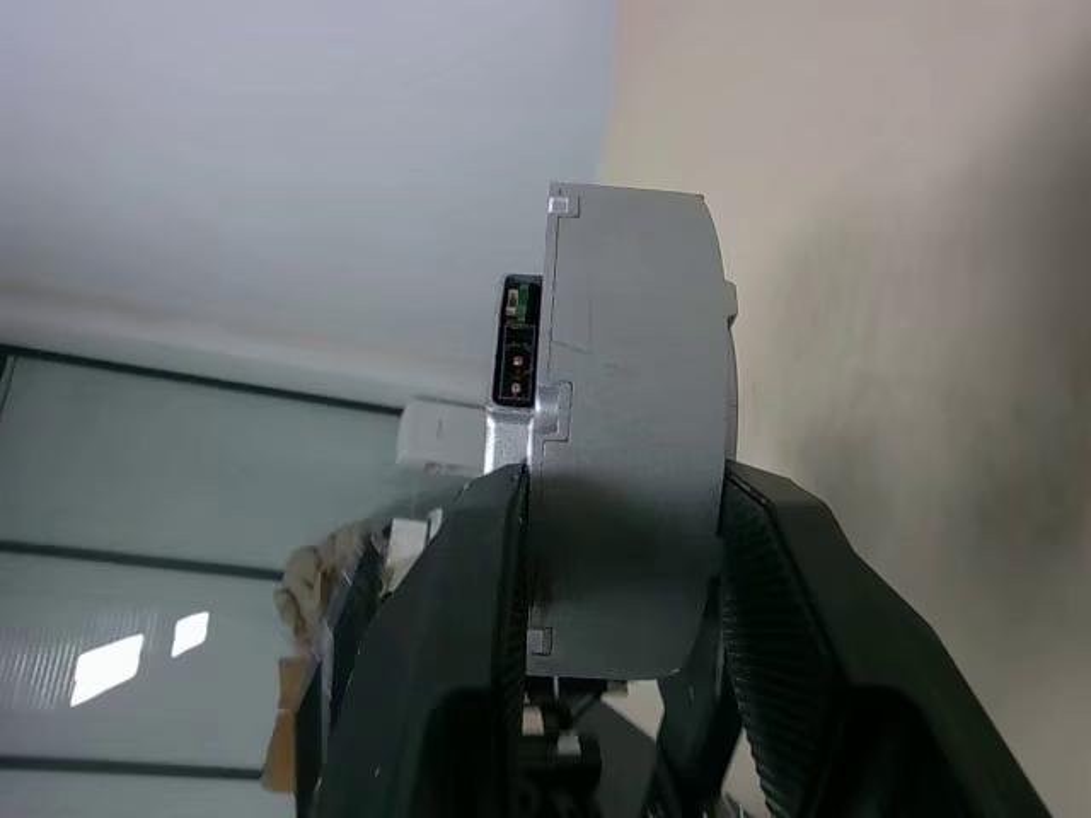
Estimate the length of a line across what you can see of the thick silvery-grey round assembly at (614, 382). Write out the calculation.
Real size ≈ 7.6 cm
Edge pixels: (598, 674), (625, 188)
Apparent size = √((625 − 598)² + (674 − 188)²) = 487 px
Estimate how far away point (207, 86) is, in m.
0.903
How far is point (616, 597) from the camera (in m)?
0.094
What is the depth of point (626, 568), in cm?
9.2
